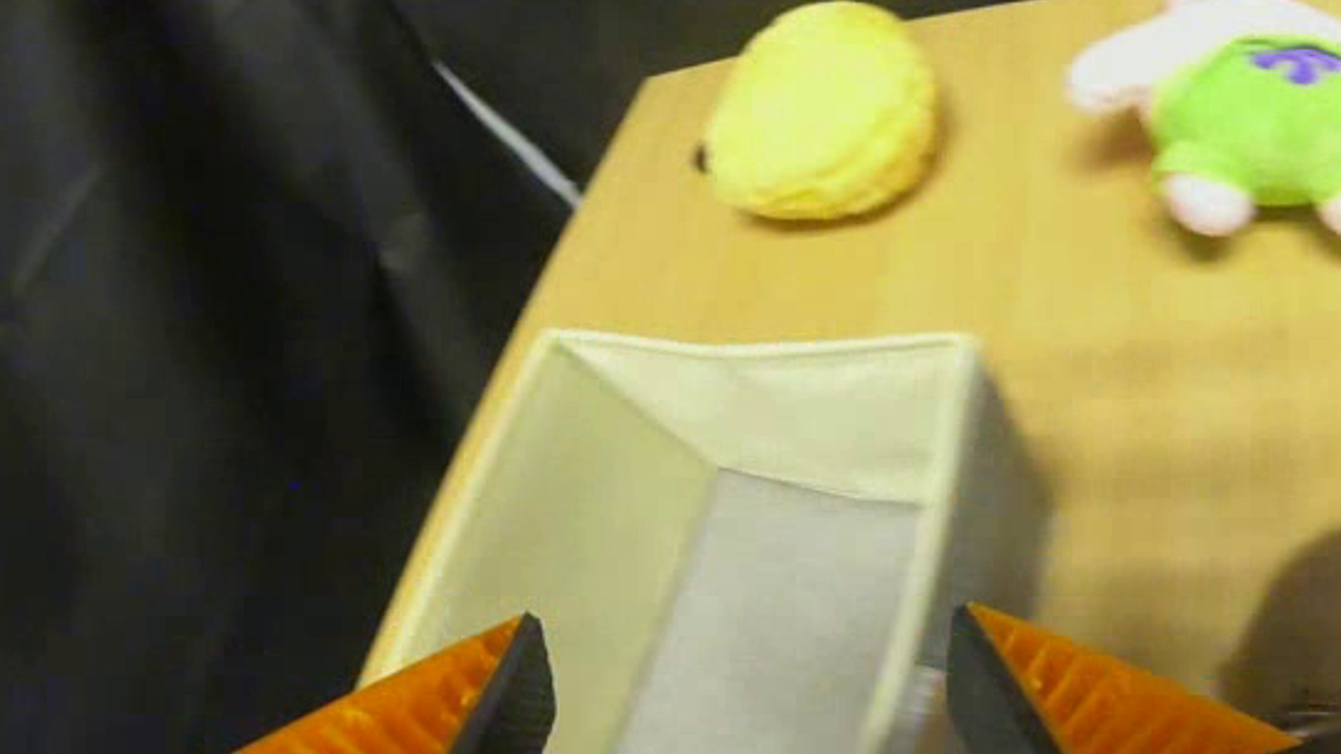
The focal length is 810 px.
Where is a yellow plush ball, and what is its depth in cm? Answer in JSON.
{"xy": [824, 109], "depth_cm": 46.2}
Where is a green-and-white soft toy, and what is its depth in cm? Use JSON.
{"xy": [1273, 112], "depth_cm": 30.2}
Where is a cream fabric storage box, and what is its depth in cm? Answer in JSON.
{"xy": [743, 607], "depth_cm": 37.4}
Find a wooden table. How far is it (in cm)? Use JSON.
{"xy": [1263, 407], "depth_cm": 31.7}
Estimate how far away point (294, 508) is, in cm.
72.2
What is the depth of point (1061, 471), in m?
0.352
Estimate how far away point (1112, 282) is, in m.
0.401
